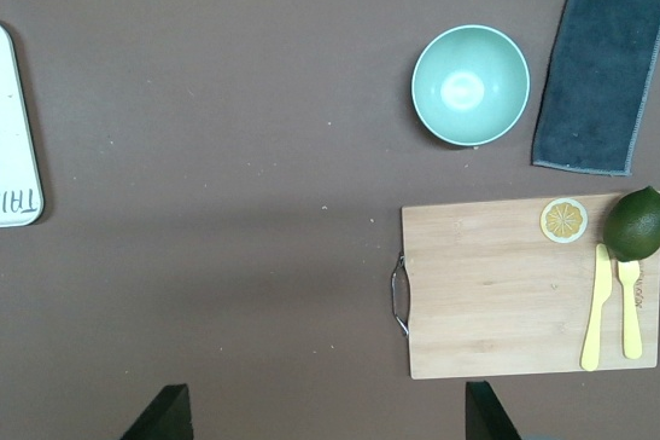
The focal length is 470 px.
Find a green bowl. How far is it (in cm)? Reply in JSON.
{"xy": [471, 73], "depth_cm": 57.0}
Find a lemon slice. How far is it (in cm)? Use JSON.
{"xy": [565, 216], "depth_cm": 59.2}
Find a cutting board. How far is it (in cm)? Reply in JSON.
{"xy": [500, 293], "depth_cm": 61.4}
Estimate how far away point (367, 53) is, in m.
0.58
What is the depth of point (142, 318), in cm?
64.9
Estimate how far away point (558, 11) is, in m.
0.56
